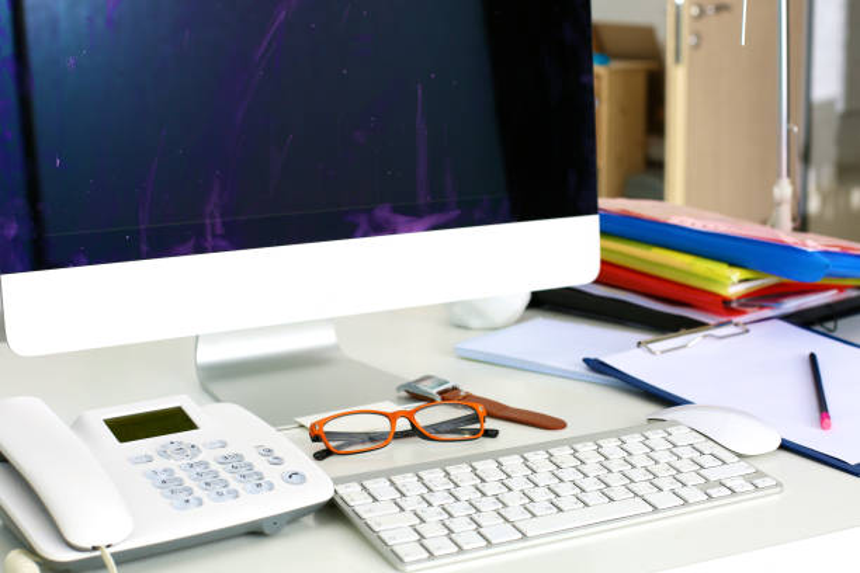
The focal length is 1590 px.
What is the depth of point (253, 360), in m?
1.302
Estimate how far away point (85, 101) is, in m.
1.101
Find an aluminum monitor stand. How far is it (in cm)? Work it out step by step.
Position in the image: (288, 372)
Endpoints: (196, 360), (404, 381)
Apparent size = sqrt((404 - 196)^2 + (381 - 360)^2) = 209 px
Physical size ≈ 16.9 cm
Distance = focal length * physical size / apparent size = 1590 * 16.9 / 209 = 128.6 cm
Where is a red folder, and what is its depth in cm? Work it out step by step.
Position in the image: (690, 292)
Endpoints: (597, 281), (839, 287)
Apparent size = sqrt((839 - 597)^2 + (287 - 281)^2) = 242 px
Physical size ≈ 22.3 cm
Distance = focal length * physical size / apparent size = 1590 * 22.3 / 242 = 146.5 cm
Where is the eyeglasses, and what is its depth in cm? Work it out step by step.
Position in the image: (391, 427)
Endpoints: (311, 436), (484, 417)
Apparent size = sqrt((484 - 311)^2 + (436 - 417)^2) = 174 px
Physical size ≈ 12.7 cm
Distance = focal length * physical size / apparent size = 1590 * 12.7 / 174 = 116.1 cm
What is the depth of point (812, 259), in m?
1.359
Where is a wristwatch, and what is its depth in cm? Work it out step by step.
Position in the image: (492, 406)
Endpoints: (399, 385), (565, 426)
Apparent size = sqrt((565 - 399)^2 + (426 - 385)^2) = 171 px
Physical size ≈ 13.3 cm
Distance = focal length * physical size / apparent size = 1590 * 13.3 / 171 = 123.7 cm
